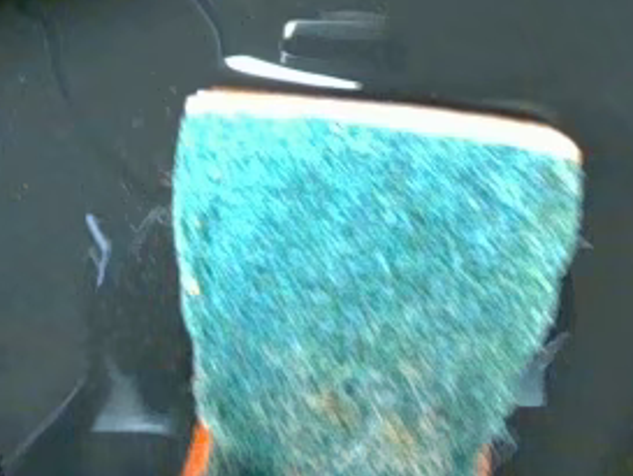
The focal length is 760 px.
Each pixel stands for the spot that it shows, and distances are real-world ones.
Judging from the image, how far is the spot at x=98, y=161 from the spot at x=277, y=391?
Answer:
about 2.1 in
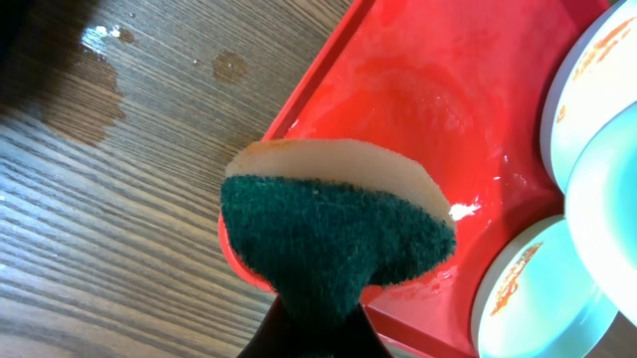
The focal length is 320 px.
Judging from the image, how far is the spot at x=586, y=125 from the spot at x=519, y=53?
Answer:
about 3.8 in
